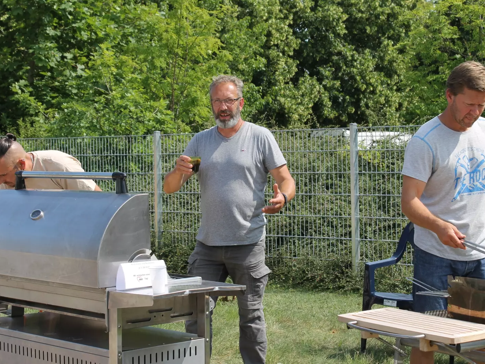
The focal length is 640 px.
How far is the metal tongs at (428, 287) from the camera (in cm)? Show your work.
Edges: (405, 278), (450, 295)
True size ≈ 23.9 cm
Apparent size = √((450 − 405)² + (295 − 278)²) = 48 px
Depth = focal length × true size / apparent size = 640 × 23.9 / 48 = 318.7 cm
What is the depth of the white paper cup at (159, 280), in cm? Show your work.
Edges: (156, 260), (161, 294)
True size ≈ 13.2 cm
Apparent size = √((161 − 156)² + (294 − 260)²) = 34 px
Depth = focal length × true size / apparent size = 640 × 13.2 / 34 = 248.5 cm
